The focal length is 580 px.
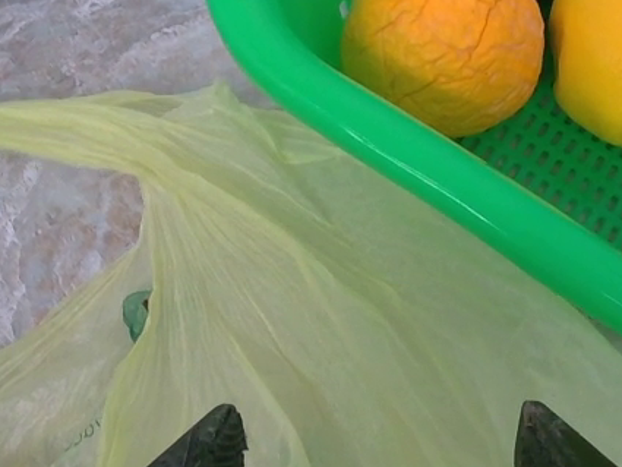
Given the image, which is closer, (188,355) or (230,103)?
(188,355)

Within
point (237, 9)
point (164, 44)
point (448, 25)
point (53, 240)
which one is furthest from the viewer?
point (164, 44)

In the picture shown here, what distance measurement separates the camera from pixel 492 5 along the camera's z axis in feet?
0.57

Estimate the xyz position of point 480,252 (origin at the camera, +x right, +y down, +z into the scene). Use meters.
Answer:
(0.066, 0.007, 0.218)

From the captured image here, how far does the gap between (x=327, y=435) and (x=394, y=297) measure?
55 mm

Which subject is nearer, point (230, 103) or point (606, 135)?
point (606, 135)

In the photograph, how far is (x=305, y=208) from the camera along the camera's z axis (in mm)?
226

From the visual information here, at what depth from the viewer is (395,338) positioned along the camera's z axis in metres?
0.21

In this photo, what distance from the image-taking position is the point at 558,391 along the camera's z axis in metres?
0.20

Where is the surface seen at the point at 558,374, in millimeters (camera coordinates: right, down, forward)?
(92, 52, 204)

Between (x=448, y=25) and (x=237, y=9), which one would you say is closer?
(x=237, y=9)

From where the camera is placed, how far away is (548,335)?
208 mm

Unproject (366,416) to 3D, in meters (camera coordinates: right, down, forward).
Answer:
(0.020, 0.065, 0.203)

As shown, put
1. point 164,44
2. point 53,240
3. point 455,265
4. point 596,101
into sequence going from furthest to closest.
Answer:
point 164,44, point 53,240, point 455,265, point 596,101

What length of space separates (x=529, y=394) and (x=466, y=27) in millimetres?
131

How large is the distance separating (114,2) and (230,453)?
24.5 cm

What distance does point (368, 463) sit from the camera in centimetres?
19.8

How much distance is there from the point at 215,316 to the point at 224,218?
38mm

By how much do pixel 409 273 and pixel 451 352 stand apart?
0.110ft

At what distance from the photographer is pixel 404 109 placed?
19.3 cm

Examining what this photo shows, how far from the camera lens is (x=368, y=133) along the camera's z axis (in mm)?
139

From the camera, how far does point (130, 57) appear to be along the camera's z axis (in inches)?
10.39

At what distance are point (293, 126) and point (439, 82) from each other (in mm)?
73
